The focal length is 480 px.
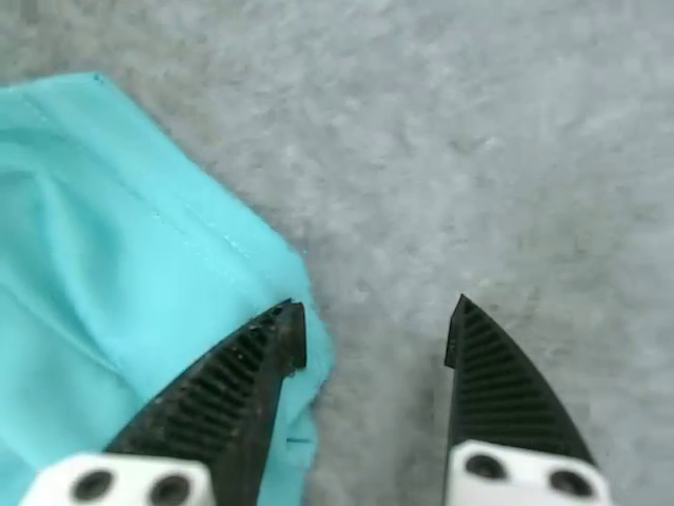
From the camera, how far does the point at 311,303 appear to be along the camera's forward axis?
132mm

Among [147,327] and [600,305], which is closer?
[147,327]

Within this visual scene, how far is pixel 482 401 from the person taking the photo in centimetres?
9.2

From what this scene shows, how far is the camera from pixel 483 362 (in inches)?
4.04

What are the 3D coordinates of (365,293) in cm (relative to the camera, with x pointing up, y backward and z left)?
(-1.4, -14.1, -1.0)

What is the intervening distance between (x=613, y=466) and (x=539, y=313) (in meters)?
0.058

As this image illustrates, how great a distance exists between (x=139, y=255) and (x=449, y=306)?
0.291ft

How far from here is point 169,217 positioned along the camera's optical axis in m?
0.125

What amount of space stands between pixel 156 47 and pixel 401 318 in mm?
103

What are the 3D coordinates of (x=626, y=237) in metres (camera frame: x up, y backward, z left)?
(0.003, -0.151, -0.093)

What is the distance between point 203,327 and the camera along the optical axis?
12.3cm

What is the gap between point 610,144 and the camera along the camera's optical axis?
15.0 cm

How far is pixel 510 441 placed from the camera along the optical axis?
0.268 ft

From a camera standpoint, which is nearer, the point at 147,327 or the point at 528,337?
the point at 147,327

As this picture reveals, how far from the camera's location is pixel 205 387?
9.7cm

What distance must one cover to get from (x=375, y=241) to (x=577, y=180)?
0.218 ft

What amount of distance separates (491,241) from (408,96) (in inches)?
1.97

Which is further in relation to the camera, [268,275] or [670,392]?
[670,392]

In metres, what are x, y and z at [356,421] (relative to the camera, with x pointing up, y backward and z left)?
(-0.051, -0.142, -0.008)

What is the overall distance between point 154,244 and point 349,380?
0.067m

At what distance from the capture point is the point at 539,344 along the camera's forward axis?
14.8 centimetres
